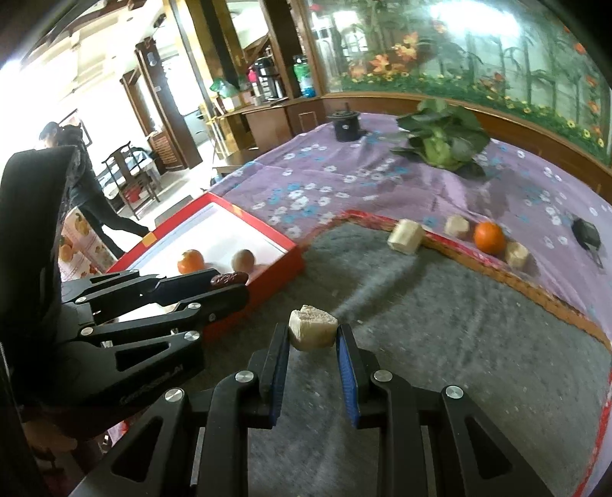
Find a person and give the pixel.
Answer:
(82, 180)

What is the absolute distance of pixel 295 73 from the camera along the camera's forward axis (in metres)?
1.092

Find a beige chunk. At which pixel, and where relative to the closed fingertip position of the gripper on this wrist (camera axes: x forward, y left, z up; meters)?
(311,332), offset (-0.018, 0.000, 0.007)

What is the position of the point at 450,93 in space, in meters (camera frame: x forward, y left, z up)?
(0.753, -0.698, 0.880)

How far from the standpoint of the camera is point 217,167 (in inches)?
57.13

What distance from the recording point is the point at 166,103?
228.0 centimetres

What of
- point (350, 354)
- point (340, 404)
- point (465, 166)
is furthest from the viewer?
point (465, 166)

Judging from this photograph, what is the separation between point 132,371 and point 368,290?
176 millimetres

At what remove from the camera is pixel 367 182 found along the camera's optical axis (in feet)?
1.054

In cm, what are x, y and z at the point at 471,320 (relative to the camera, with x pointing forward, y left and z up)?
(15.6, -13.2, -4.0)

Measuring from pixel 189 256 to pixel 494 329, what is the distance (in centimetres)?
30.8

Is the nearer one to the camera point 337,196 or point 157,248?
point 337,196

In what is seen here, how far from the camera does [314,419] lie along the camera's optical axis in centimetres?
14.0

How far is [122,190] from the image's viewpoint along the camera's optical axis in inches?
83.06

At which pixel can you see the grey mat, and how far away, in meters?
(439, 325), 0.163 meters

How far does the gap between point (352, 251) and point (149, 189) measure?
3446 millimetres

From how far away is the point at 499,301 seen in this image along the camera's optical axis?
15.5cm

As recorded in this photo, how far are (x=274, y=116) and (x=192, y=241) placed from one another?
1.389m

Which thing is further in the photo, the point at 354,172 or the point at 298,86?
the point at 298,86

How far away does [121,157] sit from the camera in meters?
1.866
